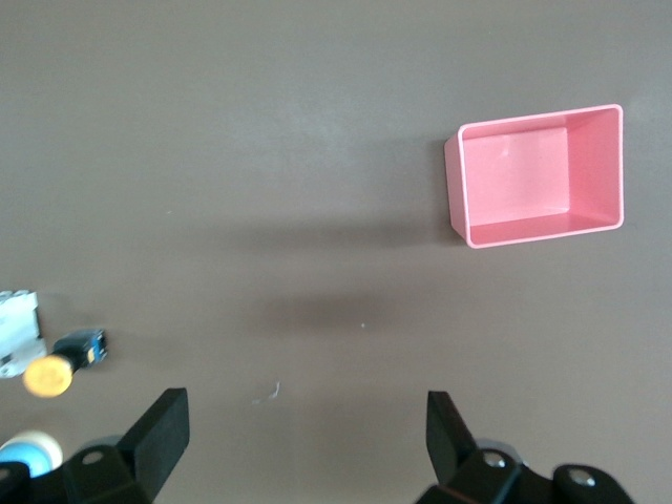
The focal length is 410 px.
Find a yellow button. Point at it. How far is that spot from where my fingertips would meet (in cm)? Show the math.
Where the fingertips would meet: at (311, 401), depth ≈ 16.4 cm
Yellow button: at (47, 377), depth ≈ 36.7 cm
Forward = object depth − fingertip depth = 36.7 − 16.4 = 20.3 cm
Right of the fingertips ≈ -25.4 cm
Down from the fingertips ≈ 5.3 cm
Distance = √(forward² + right² + down²) = √(20.3² + (-25.4)² + 5.3²) = 32.9 cm
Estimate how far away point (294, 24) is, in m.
0.390
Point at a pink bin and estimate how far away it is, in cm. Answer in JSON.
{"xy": [532, 177], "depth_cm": 42.2}
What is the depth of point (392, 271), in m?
0.437
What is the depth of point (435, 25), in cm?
39.4
